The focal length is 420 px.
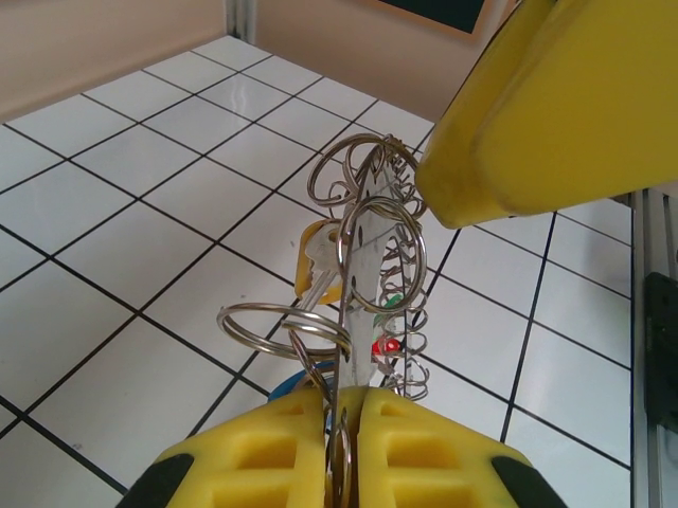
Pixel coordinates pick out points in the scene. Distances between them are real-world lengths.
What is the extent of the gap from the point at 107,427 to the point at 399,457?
27.9 centimetres

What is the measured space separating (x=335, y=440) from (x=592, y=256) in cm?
52.2

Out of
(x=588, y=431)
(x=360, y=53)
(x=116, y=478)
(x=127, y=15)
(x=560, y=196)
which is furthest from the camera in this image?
(x=360, y=53)

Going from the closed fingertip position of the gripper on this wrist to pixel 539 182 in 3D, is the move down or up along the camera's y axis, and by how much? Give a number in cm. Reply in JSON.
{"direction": "up", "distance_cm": 4.5}

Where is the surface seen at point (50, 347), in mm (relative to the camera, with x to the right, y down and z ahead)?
(-214, 68, 310)

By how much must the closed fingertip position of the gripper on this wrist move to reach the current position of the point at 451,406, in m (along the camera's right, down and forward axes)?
(0.091, 0.087, 0.241)

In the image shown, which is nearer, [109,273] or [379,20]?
[109,273]

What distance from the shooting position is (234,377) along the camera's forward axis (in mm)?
320

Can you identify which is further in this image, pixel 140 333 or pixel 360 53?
pixel 360 53

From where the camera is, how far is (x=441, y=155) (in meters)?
0.078

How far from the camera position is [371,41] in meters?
0.694

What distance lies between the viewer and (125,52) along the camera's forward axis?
24.01 inches

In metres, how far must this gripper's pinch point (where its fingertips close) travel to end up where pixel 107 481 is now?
0.246

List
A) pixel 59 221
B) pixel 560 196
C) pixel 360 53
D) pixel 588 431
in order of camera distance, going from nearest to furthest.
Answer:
pixel 560 196 < pixel 588 431 < pixel 59 221 < pixel 360 53

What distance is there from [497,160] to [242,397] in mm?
291

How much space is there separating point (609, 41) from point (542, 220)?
1.718 feet

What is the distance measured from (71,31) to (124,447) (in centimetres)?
52.5

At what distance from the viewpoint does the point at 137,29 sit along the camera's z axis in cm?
61.1

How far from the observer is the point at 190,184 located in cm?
45.5

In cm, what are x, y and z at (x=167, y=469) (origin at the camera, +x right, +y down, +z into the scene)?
(-2.4, 3.1, 6.0)

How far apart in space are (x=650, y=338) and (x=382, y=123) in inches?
16.59

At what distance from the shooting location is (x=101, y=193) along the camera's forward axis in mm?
423

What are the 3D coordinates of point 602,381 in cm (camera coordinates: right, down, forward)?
(24.1, 11.4, 37.7)

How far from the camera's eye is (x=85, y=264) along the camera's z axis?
36.3 centimetres

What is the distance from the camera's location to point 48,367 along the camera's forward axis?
0.300 meters

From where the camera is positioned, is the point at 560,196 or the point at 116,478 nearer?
the point at 560,196

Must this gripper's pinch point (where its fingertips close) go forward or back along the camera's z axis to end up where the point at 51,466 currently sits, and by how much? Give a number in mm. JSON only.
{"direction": "forward", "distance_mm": 167}
